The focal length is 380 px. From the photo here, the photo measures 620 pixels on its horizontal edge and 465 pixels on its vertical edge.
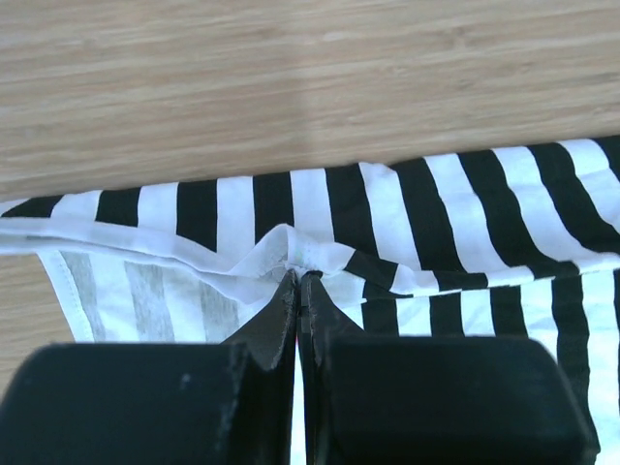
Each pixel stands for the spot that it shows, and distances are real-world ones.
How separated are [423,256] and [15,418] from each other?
198 mm

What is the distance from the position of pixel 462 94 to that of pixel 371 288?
0.12 m

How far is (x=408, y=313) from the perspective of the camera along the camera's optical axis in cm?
21.3

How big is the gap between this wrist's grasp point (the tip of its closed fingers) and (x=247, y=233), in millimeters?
65

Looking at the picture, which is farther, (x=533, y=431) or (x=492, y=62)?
(x=492, y=62)

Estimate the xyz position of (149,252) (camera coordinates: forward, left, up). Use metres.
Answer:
(0.196, 0.083, -0.009)

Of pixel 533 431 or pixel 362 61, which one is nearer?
pixel 533 431

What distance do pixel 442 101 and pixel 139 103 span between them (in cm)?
16.5

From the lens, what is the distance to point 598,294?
21.8cm

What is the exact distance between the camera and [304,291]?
123 mm

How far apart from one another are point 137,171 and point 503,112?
0.675 ft

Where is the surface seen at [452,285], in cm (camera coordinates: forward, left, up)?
(20.1, -7.5, -2.7)

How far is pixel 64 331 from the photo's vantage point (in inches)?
8.43

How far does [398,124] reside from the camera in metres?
0.21

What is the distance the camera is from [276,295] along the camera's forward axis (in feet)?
0.38

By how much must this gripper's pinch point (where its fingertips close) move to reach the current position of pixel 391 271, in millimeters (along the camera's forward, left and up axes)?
(48, -45, -1)

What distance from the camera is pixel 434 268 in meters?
0.21

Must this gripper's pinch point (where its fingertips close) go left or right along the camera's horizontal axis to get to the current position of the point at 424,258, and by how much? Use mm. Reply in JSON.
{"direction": "right", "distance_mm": 66}

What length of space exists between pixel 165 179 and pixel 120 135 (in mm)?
33

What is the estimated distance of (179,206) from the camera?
0.20 meters

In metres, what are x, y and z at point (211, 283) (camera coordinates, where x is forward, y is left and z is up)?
(0.200, 0.052, -0.026)

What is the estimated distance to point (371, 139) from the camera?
0.21 meters

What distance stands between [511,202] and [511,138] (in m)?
0.04

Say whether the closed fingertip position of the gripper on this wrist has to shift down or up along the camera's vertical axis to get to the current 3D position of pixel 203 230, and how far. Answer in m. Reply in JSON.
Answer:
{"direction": "up", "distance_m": 0.021}
